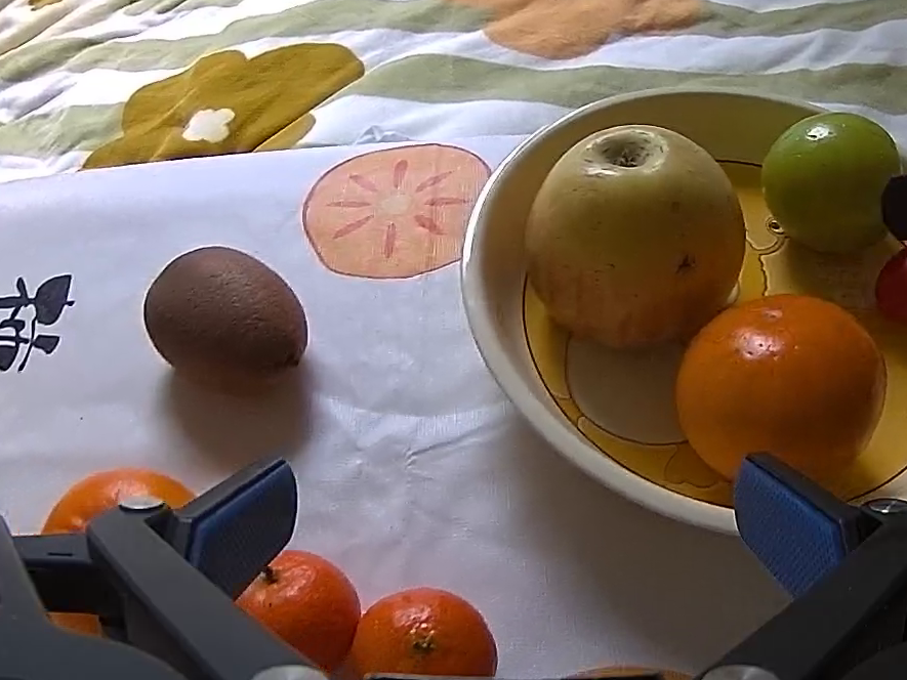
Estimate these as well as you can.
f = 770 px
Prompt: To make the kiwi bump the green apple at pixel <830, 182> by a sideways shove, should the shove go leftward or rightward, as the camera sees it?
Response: rightward

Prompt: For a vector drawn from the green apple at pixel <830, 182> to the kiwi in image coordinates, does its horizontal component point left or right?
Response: left

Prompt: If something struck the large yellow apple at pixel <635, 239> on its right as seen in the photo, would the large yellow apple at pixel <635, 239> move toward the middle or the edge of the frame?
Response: the middle

